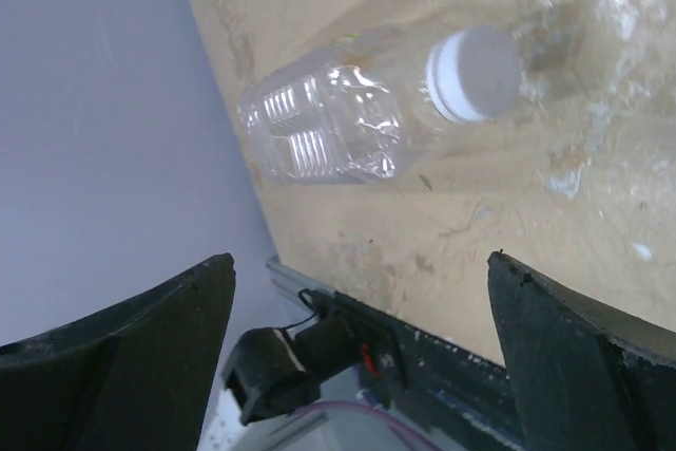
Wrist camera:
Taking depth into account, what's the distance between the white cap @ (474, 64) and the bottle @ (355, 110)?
0.065 m
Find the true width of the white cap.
0.038 m
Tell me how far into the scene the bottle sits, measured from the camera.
0.232 m
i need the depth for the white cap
0.192 m
